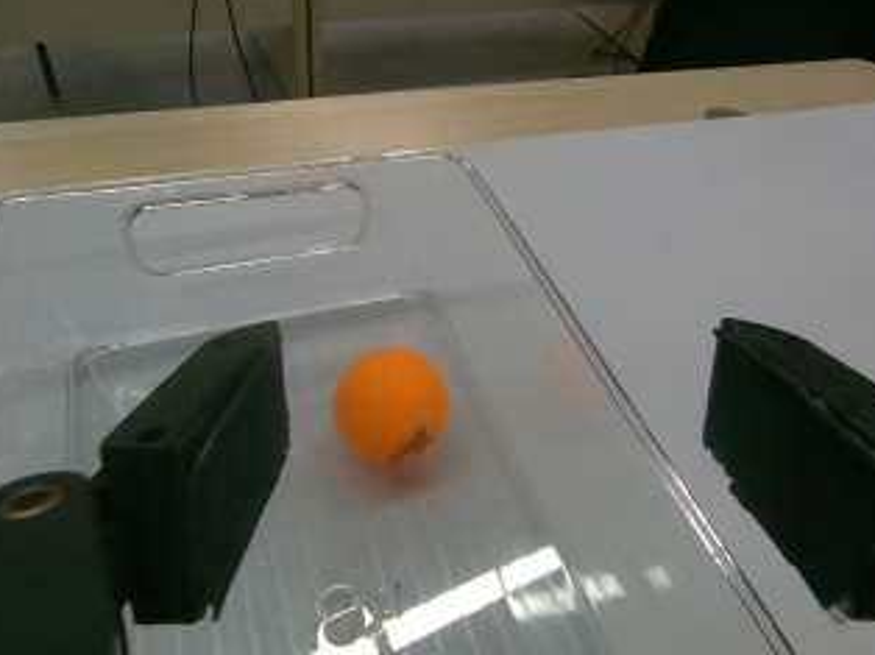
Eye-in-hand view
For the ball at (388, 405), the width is 4.0 cm.
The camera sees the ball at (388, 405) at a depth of 20.4 cm.
